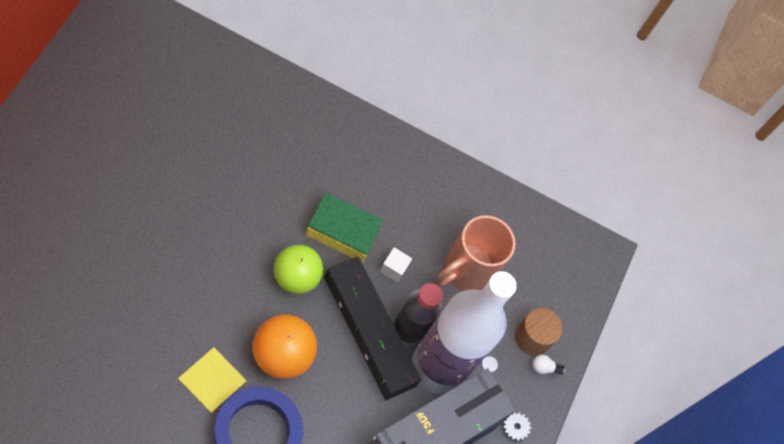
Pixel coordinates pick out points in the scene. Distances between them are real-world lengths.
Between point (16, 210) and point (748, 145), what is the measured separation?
1.935 m

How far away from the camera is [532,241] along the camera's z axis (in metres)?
1.731

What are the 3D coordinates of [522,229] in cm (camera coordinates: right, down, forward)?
(18.6, 1.1, 173.6)

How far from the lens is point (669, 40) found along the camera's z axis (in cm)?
305.0

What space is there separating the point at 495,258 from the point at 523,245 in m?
0.062

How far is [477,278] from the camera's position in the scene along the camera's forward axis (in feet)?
5.355

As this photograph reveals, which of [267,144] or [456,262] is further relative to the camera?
[267,144]

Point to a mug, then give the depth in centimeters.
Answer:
(484, 247), 169.5 centimeters

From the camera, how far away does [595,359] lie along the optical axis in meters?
2.648

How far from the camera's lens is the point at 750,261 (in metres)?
2.832

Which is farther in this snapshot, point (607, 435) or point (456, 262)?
point (607, 435)

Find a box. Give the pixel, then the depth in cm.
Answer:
(372, 328), 159.0 cm

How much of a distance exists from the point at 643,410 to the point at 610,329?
0.618 ft

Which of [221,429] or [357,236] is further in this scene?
[357,236]

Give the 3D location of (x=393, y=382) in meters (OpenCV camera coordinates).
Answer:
(0.002, 0.205, 1.566)

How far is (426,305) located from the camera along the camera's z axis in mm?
1527

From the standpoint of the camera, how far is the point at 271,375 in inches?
60.54

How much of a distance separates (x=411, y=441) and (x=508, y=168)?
4.588ft

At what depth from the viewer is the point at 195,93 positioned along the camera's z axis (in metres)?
1.718
